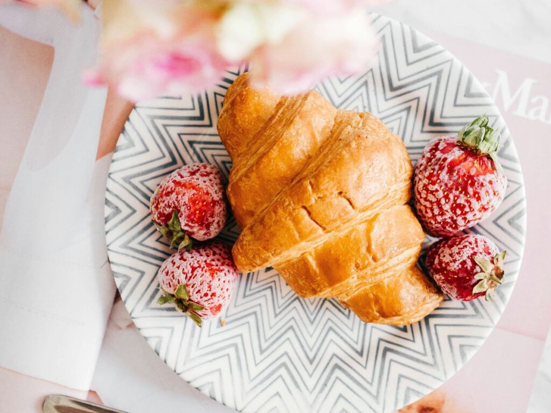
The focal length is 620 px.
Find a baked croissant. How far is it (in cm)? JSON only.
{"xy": [325, 203], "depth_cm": 24.8}
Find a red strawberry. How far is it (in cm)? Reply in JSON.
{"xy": [459, 180], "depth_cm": 27.2}
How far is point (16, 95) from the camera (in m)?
0.331
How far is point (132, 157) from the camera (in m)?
0.311
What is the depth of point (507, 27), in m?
0.353
